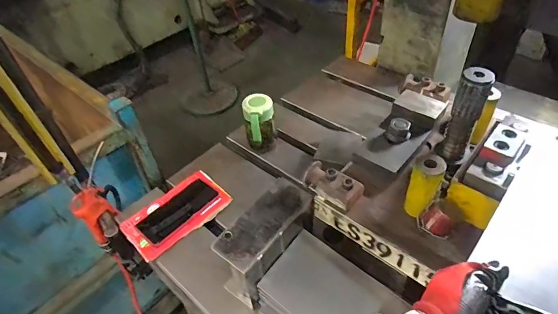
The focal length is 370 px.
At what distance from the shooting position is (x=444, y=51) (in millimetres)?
974

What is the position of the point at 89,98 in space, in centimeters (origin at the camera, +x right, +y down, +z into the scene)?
(-54.4, -16.7, 105.3)

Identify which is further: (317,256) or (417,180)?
(317,256)

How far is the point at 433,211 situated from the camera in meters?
0.50

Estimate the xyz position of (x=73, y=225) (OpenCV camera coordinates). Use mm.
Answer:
(-580, 194, 1040)

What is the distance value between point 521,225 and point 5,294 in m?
1.18

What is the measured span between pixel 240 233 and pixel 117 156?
2.073 ft

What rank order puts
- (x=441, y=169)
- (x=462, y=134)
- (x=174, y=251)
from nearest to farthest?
(x=441, y=169), (x=462, y=134), (x=174, y=251)

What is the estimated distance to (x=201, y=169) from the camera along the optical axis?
85.2 centimetres

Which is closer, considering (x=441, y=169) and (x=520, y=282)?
(x=520, y=282)

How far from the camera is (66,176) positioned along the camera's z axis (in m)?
0.78

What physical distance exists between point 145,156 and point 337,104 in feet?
1.91

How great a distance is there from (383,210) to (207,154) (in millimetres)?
470

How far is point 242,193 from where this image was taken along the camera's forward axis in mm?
772

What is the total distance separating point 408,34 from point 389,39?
0.06 meters

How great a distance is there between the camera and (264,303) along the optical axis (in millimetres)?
579

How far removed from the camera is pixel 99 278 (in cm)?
115.4

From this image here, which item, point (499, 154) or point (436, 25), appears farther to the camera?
point (436, 25)

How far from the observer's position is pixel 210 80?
2.70 meters

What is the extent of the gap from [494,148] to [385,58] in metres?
0.60

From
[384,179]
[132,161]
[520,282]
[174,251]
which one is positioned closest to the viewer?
[520,282]

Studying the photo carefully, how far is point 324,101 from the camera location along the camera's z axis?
1.01m

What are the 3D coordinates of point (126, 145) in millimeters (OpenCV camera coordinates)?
(-425, -31, 1021)
